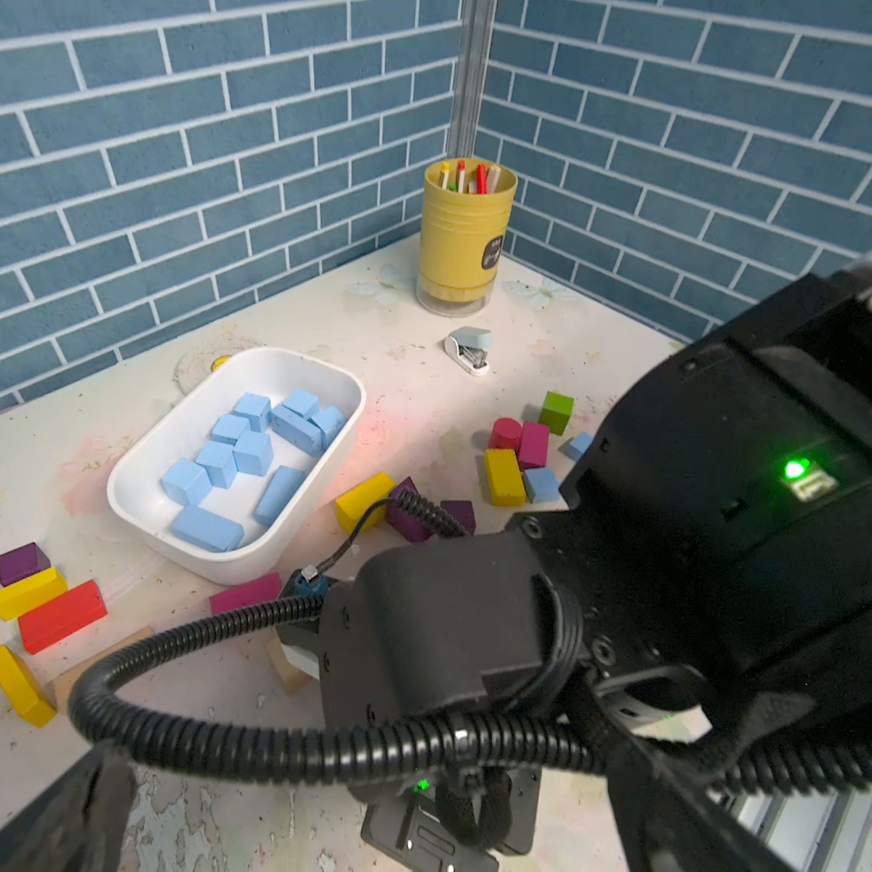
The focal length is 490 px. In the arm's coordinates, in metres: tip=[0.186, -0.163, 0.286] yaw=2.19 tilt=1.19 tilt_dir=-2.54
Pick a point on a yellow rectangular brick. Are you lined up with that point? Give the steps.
Yellow rectangular brick: at (40, 588)
Spot straight below the gripper: (365, 760)
Offset right in the picture ≈ -0.260 m
Offset up in the picture ≈ 0.173 m
Picture right, in the arm's axes = (cos(yaw), sin(yaw)) = (cos(2.19), sin(2.19)) = (-0.580, 0.814)
Picture up, in the arm's axes = (-sin(yaw), cos(yaw)) = (-0.814, -0.580)
Move = offset right × picture right + offset up × picture up = -0.260 × (-0.580, 0.814) + 0.173 × (-0.814, -0.580) = (0.010, -0.312) m
Target = tip + move = (0.186, -0.163) + (0.010, -0.312) = (0.196, -0.475) m
Distance to move = √(0.010² + (-0.312)²) = 0.312 m
Lined up (within 0.02 m)? 0.312 ≥ 0.02, so no
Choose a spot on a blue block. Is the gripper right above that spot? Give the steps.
Blue block: at (200, 528)
Spot straight below the gripper: (365, 760)
Offset right in the picture ≈ -0.142 m
Offset up in the picture ≈ 0.231 m
Picture right, in the arm's axes = (cos(yaw), sin(yaw)) = (cos(2.19), sin(2.19)) = (-0.580, 0.814)
Picture up, in the arm's axes = (-sin(yaw), cos(yaw)) = (-0.814, -0.580)
Move = offset right × picture right + offset up × picture up = -0.142 × (-0.580, 0.814) + 0.231 × (-0.814, -0.580) = (-0.106, -0.250) m
Target = tip + move = (0.186, -0.163) + (-0.106, -0.250) = (0.080, -0.413) m
Distance to move = √((-0.106)² + (-0.250)²) = 0.272 m
Lined up (within 0.02 m)? 0.272 ≥ 0.02, so no
